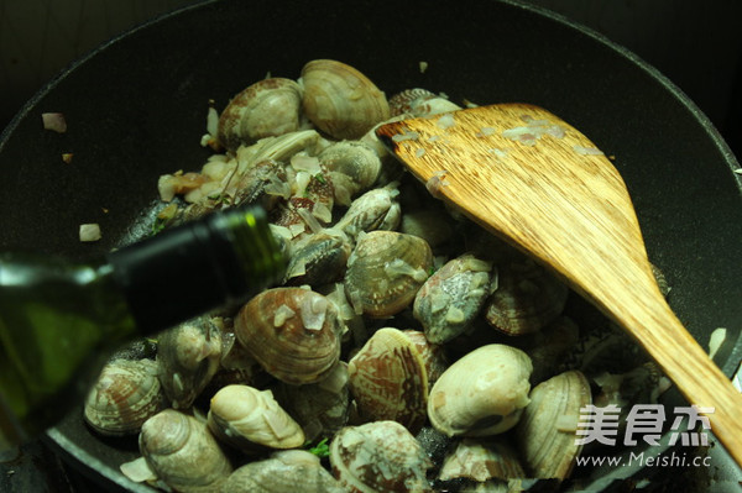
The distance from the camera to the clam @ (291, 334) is 17.3 inches.
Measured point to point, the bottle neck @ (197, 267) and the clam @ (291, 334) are 4.6 inches apart.
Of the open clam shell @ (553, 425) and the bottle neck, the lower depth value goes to the bottle neck.
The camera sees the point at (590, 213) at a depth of 18.5 inches.
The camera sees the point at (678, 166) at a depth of 20.1 inches.
